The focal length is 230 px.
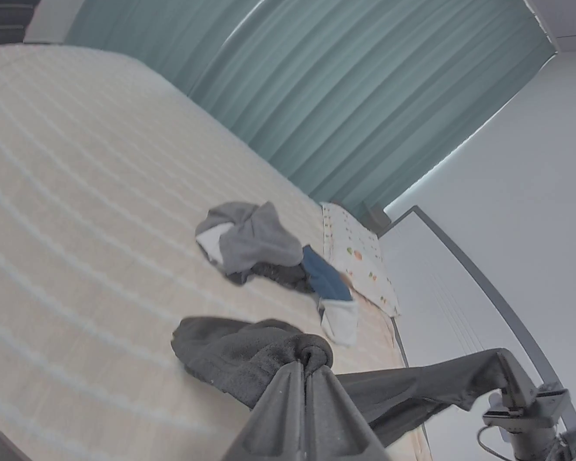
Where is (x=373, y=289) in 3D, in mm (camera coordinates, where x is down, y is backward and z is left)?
(248, -888, -361)

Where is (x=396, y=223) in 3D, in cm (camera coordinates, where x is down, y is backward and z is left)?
(-5.4, -138.6, -71.3)

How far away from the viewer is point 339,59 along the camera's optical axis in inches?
50.36

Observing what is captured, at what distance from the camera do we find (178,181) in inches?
23.59

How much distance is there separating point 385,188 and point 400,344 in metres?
1.231

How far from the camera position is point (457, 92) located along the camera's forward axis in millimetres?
1233

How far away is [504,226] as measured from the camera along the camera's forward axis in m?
0.718

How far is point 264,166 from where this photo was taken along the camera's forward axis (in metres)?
1.239

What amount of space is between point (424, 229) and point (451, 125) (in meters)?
0.932

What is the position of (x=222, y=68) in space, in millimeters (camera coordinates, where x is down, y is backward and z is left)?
(-1144, -1380, 472)

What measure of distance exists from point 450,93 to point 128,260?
199.1 cm

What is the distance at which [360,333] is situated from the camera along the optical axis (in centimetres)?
69.0

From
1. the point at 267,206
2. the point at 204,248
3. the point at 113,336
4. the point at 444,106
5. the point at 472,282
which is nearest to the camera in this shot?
the point at 113,336

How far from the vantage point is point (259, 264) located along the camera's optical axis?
1.701 feet

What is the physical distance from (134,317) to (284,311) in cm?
33.7

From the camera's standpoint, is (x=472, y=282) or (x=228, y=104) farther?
(x=228, y=104)

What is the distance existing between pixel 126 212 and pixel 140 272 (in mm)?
142

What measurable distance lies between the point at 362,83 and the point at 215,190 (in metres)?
1.293

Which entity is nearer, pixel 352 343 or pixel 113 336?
pixel 113 336

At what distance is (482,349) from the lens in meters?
0.505

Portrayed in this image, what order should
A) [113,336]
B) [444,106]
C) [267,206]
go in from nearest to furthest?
[113,336]
[267,206]
[444,106]

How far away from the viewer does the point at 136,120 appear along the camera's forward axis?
25.67 inches
